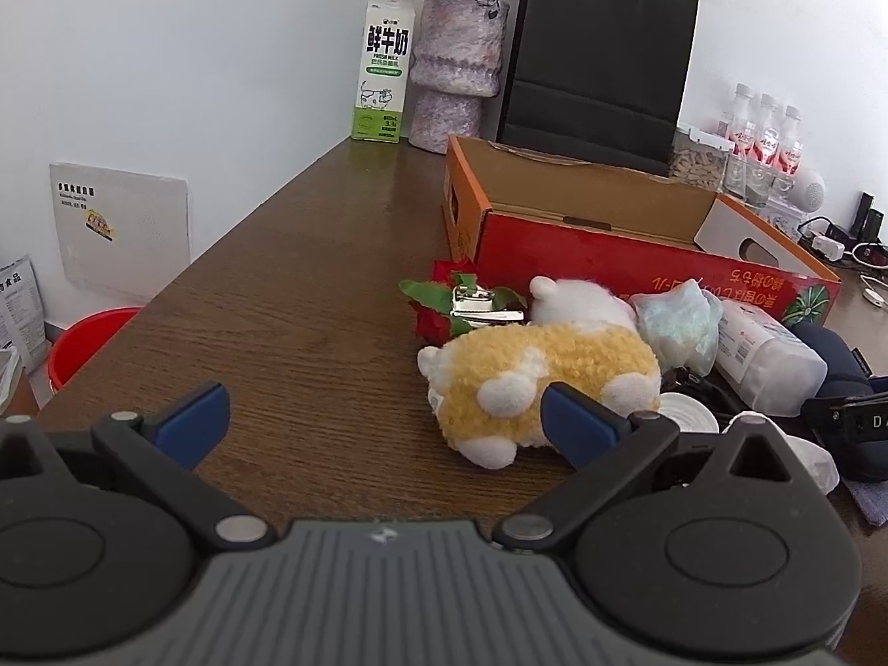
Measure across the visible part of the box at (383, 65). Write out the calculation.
Physical size ≈ 6.8 cm
Endpoints: (361, 63), (408, 69)
Size in pixels = √((408 − 361)² + (69 − 63)²) = 47 px
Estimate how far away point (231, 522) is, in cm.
6.0
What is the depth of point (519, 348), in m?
0.18
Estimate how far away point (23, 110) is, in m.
0.92
